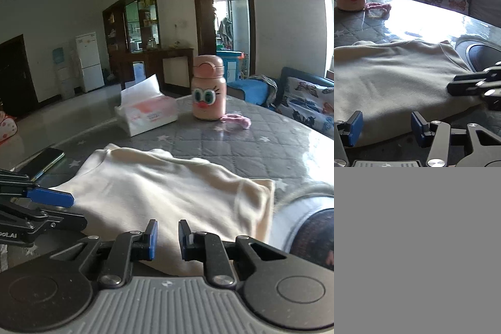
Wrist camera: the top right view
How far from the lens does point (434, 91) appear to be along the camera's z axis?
23.3 cm

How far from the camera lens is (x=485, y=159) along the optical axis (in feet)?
0.211

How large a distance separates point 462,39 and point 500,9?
1.818 m

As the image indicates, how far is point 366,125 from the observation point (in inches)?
6.61

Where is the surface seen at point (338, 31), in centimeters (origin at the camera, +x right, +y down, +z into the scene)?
(-16.6, -11.0, 31.9)

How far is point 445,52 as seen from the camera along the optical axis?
1.057 ft

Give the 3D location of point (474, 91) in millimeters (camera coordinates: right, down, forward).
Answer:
(67, 10, 190)

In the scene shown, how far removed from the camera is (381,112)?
0.596 ft

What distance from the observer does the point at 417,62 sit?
0.927 ft

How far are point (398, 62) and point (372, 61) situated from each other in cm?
4.1

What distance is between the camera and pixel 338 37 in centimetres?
30.3

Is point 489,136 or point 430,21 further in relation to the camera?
point 430,21

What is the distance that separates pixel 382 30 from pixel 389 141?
0.266 meters

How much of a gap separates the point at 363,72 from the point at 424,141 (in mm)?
154

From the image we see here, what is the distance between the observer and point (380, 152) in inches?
6.91

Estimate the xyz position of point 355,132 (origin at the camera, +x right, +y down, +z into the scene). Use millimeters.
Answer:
(-41, 34, 108)

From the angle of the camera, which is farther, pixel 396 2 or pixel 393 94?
pixel 396 2

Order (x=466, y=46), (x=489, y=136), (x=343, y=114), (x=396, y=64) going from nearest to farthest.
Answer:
(x=489, y=136), (x=343, y=114), (x=396, y=64), (x=466, y=46)

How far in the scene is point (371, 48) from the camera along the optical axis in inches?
10.35

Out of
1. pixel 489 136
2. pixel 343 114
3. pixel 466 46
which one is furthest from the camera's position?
pixel 466 46

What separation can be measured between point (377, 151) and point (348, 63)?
0.430 feet

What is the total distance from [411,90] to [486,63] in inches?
10.14
